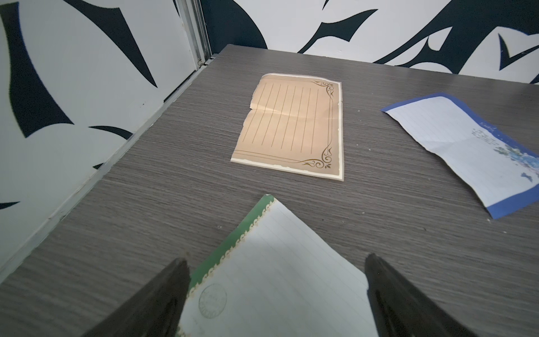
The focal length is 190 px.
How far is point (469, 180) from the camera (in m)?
0.20
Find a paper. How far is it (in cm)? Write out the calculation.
Pixel: (290, 136)
Edges: (247, 114), (342, 131)
Span in pixels = √((342 − 247)² + (131 − 114)²) = 97 px
Physical span ≈ 12.8 cm
Distance from the camera = focal length × physical span ÷ span in pixels = 190 × 12.8 ÷ 97 = 25.1 cm
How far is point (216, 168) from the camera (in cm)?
20.5
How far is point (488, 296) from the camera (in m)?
0.14
